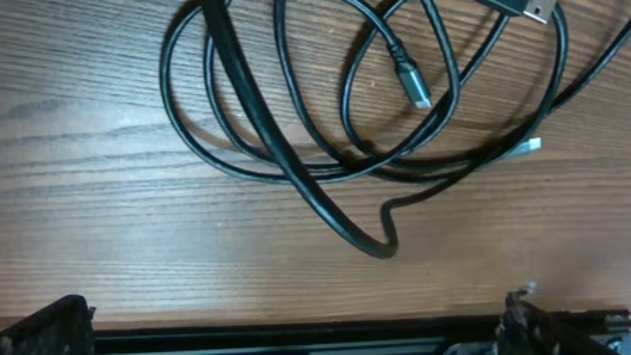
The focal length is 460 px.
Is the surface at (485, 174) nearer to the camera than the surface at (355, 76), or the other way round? The surface at (355, 76), I think.
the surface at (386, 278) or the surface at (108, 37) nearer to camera That's the surface at (108, 37).
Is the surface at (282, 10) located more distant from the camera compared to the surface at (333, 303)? no
